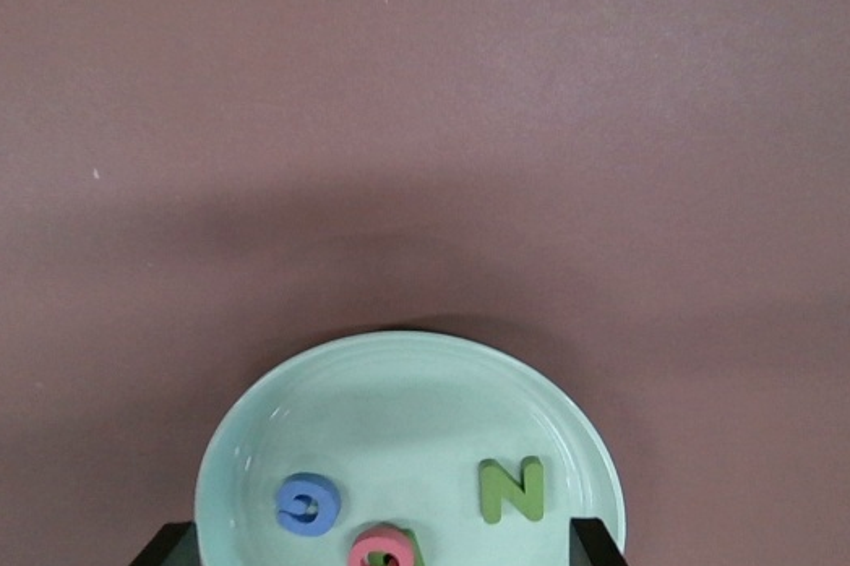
fingertip-to-green plate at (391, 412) distance = 13.3 cm.
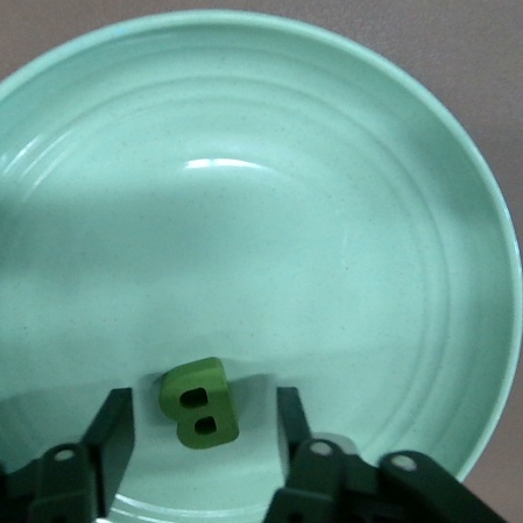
fingertip-to-green plate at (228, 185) distance = 8.1 cm.
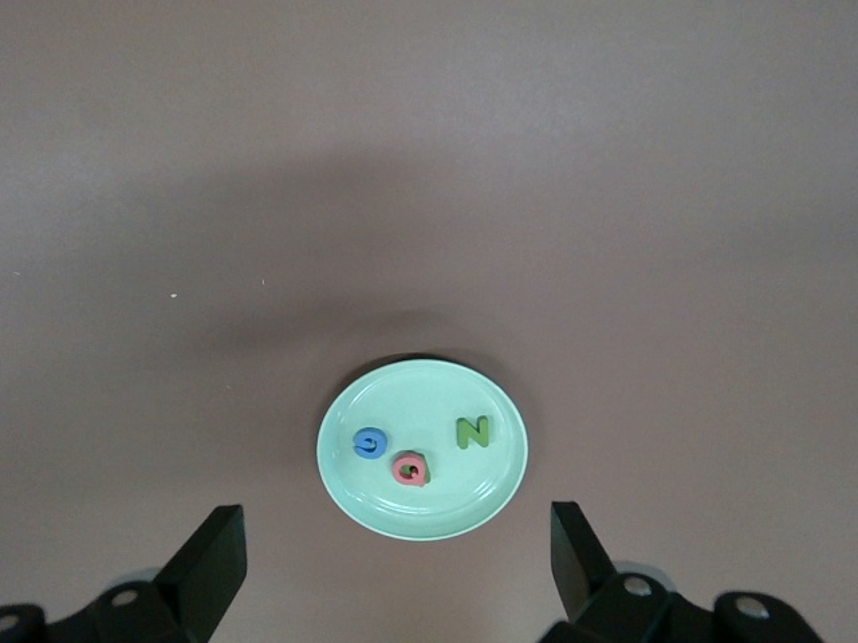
fingertip-to-green plate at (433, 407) distance = 33.5 cm.
